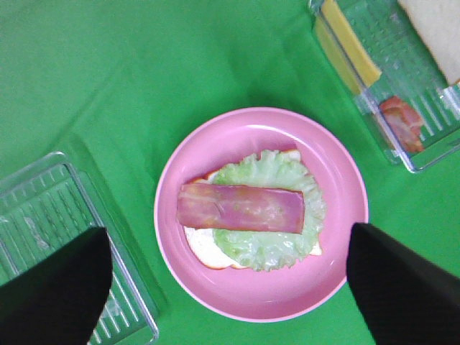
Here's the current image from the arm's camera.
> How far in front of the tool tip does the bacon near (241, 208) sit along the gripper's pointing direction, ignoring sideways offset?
8.0 inches.
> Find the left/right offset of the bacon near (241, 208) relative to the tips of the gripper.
0.6 inches right.
